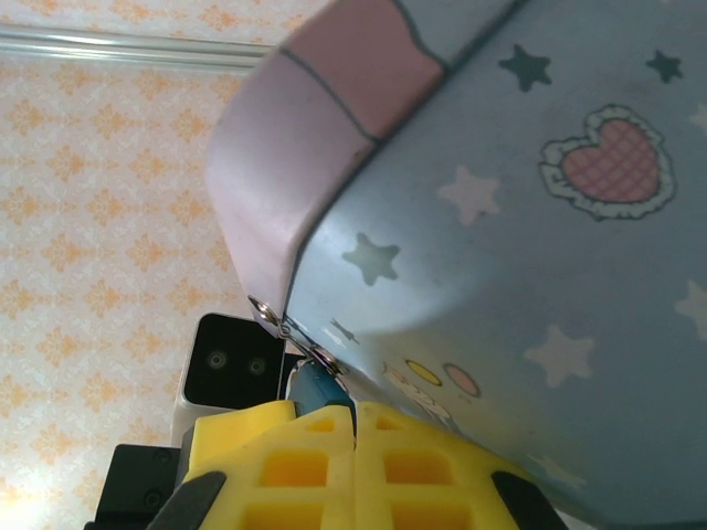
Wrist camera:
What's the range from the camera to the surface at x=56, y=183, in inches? 26in
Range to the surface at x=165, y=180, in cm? 70cm
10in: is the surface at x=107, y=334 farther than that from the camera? yes
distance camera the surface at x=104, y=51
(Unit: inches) 27in
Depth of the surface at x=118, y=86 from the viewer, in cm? 70cm
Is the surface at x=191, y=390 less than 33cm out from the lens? yes
